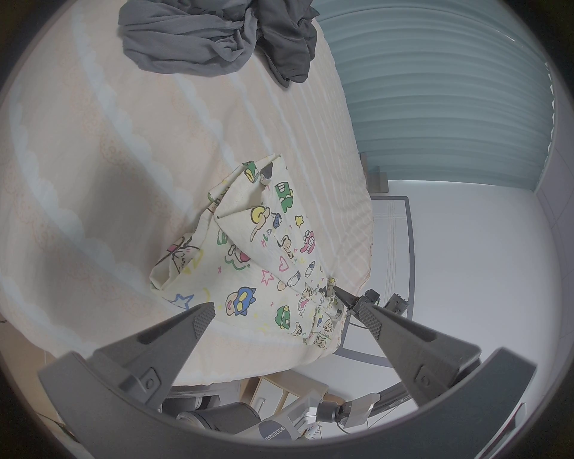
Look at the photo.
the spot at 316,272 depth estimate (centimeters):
35.7
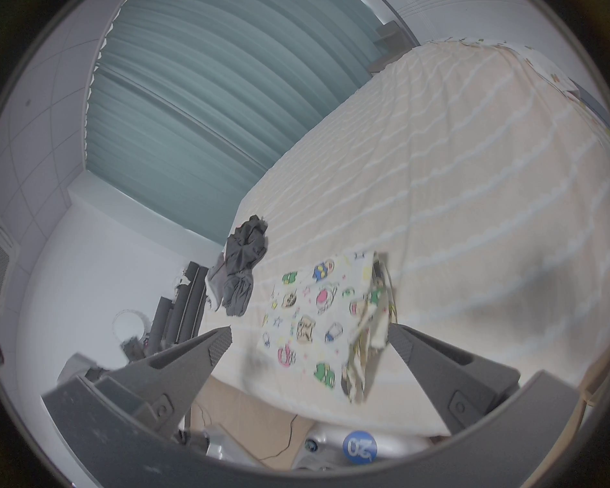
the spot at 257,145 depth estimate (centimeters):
148.1
